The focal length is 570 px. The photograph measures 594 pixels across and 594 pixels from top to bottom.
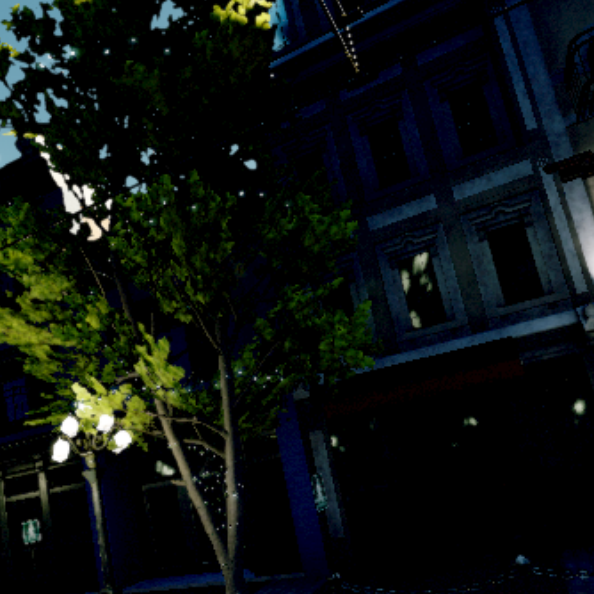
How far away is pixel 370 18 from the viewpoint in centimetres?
1211

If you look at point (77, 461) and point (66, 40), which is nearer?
point (66, 40)

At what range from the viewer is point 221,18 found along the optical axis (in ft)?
25.7

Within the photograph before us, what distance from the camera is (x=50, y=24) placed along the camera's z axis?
29.4 feet

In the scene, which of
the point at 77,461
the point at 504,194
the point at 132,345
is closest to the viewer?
the point at 132,345

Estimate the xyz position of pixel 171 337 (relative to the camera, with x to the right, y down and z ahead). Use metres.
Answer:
(-2.88, 0.97, 12.64)

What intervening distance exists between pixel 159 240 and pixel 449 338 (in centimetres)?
568

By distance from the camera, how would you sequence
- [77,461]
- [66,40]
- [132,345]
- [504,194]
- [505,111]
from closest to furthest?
[132,345]
[66,40]
[504,194]
[505,111]
[77,461]

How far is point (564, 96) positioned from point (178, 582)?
39.2 feet

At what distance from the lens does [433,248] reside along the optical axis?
11.1 meters

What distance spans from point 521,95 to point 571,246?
2.87 meters

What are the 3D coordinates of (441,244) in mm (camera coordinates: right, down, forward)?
(2618, -873, 11162)

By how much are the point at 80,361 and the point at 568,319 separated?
26.2 feet

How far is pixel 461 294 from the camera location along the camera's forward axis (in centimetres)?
1066

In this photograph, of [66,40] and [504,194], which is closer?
[66,40]

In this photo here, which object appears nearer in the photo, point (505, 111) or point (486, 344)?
point (486, 344)

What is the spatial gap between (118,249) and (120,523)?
7.74 m

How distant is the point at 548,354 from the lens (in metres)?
9.91

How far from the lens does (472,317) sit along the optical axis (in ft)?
34.5

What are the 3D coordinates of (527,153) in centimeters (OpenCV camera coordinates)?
(391, -237, 1079)

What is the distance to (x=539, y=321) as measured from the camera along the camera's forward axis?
32.8ft

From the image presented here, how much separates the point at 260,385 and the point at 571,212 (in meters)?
6.04

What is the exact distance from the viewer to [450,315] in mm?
10805
